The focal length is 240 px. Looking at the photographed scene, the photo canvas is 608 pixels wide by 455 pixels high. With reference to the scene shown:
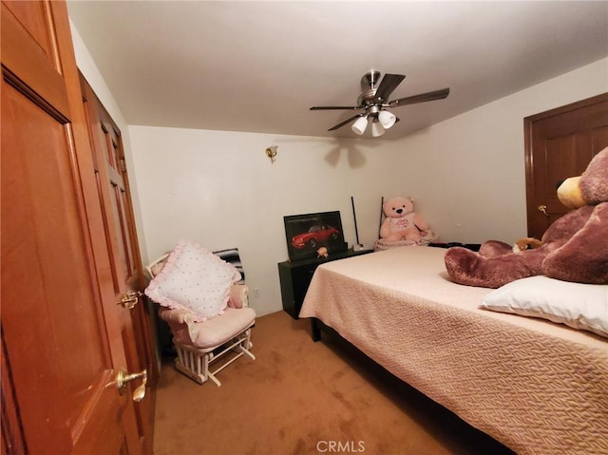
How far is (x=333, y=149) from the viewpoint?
11.8 feet

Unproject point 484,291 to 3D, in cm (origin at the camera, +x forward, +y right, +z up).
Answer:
(133, 100, -35)

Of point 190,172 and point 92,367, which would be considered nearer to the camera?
point 92,367

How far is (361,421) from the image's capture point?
1.46 metres

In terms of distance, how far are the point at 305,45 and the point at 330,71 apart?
0.36m

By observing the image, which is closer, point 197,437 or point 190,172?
point 197,437

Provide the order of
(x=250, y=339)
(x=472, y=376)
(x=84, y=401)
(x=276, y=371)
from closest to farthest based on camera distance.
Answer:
(x=84, y=401) → (x=472, y=376) → (x=276, y=371) → (x=250, y=339)

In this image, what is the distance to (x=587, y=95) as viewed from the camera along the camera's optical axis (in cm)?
212

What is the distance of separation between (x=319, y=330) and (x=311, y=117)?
224 centimetres

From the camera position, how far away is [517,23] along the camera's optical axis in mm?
1485

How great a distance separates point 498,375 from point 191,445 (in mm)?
1645

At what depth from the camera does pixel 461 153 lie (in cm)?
310

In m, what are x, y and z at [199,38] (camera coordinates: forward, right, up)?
(1.37, -0.59, 1.08)

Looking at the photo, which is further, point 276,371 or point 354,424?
point 276,371

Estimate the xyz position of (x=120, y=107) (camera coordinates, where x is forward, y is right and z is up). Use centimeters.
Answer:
(204, -156, 102)

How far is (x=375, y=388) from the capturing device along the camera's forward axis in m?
1.71

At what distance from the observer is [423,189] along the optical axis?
3.64 metres

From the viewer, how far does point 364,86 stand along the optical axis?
203cm

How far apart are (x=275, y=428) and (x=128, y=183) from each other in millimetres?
2010

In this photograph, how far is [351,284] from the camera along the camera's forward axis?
5.96 feet

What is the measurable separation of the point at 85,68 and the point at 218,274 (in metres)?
1.61

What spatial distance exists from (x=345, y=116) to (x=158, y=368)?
2.98 meters

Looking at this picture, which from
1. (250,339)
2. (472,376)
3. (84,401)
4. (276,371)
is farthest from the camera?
(250,339)
